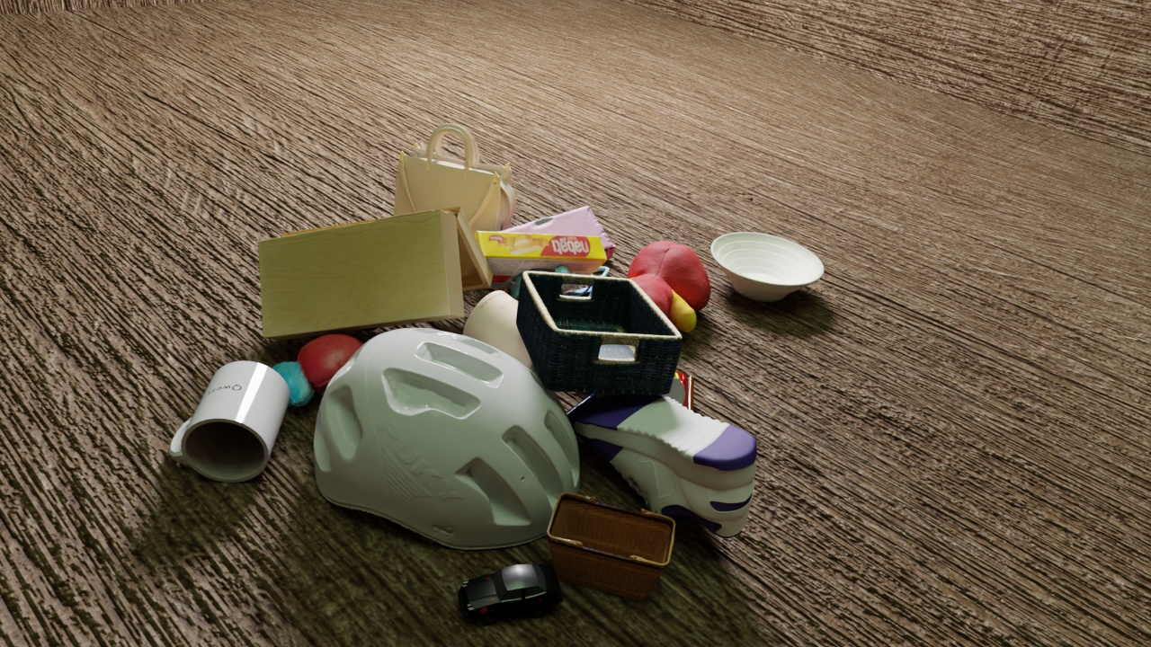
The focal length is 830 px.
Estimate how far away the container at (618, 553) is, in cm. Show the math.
Opposite edges: (547, 532), (670, 562)
Actual span: about 11.8 cm
Apparent span = sqrt((670 - 547)^2 + (562 - 532)^2) = 127 px
Depth = focal length * actual span / apparent span = 830 * 11.8 / 127 = 77.1 cm
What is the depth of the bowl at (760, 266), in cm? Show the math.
Opposite edges: (710, 250), (824, 273)
Actual span: about 18.3 cm
Apparent span = sqrt((824 - 710)^2 + (273 - 250)^2) = 116 px
Depth = focal length * actual span / apparent span = 830 * 18.3 / 116 = 130.9 cm
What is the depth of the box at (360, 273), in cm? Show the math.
Opposite edges: (259, 287), (485, 259)
Actual span: about 28.1 cm
Apparent span = sqrt((485 - 259)^2 + (287 - 259)^2) = 228 px
Depth = focal length * actual span / apparent span = 830 * 28.1 / 228 = 102.3 cm
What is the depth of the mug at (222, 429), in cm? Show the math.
Opposite edges: (269, 367), (204, 476)
Actual span: about 13.2 cm
Apparent span = sqrt((269 - 204)^2 + (476 - 367)^2) = 127 px
Depth = focal length * actual span / apparent span = 830 * 13.2 / 127 = 86.3 cm
